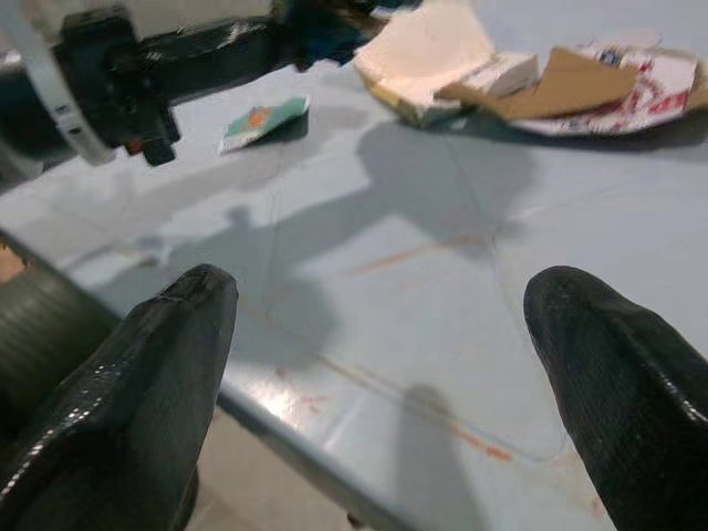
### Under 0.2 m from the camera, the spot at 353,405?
Yep

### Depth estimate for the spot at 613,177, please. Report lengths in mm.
Roughly 208 mm

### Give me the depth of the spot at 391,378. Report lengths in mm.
Roughly 154 mm

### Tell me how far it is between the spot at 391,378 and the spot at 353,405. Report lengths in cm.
Roughly 1.6 cm

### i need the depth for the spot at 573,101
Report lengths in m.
Roughly 0.245 m

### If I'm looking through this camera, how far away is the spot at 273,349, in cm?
Roughly 17.5 cm

